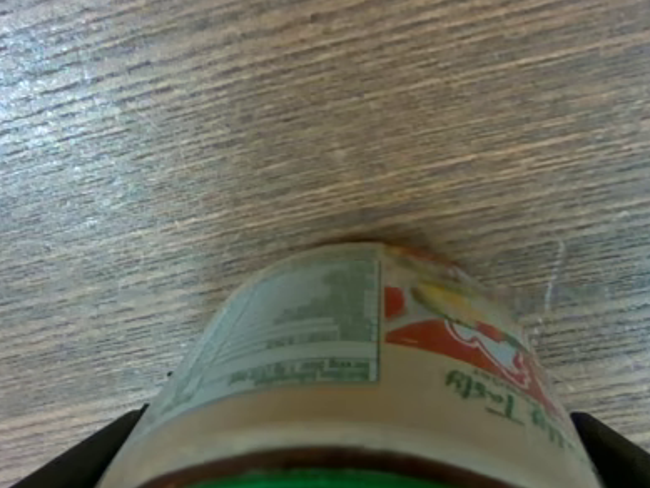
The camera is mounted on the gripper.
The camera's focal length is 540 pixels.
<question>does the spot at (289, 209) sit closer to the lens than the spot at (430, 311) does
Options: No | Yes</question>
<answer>No</answer>
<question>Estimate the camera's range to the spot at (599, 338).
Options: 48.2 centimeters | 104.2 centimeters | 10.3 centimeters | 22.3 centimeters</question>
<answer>10.3 centimeters</answer>
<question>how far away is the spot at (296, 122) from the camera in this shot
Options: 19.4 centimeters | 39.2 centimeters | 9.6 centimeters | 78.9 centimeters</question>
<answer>9.6 centimeters</answer>
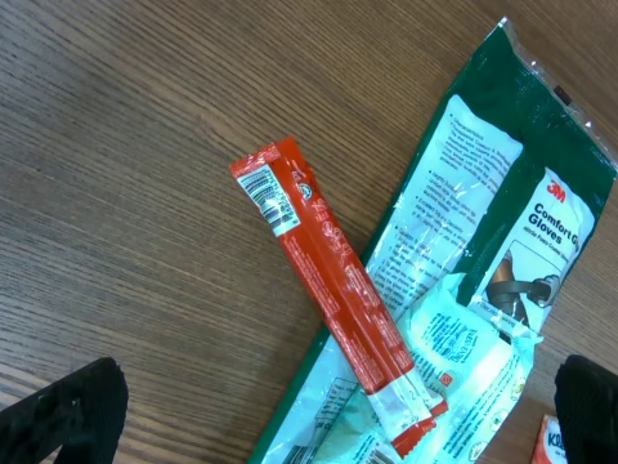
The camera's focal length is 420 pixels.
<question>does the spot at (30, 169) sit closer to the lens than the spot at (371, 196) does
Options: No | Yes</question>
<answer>Yes</answer>
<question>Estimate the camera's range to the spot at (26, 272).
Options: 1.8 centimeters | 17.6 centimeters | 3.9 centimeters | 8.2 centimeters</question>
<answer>17.6 centimeters</answer>
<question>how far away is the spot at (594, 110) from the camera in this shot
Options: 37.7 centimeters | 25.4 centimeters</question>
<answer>25.4 centimeters</answer>
